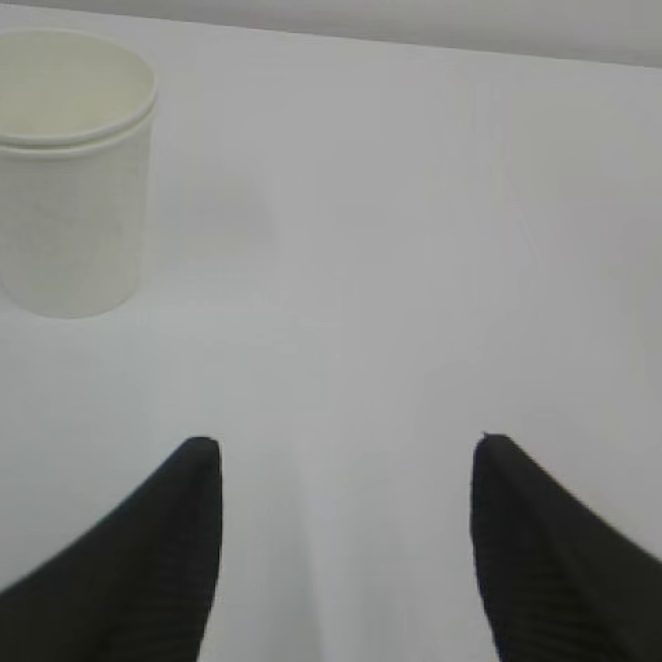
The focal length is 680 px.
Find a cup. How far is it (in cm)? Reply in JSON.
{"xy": [47, 164], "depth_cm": 20.4}
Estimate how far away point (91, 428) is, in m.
0.225
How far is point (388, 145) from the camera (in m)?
0.386
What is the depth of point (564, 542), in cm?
8.2
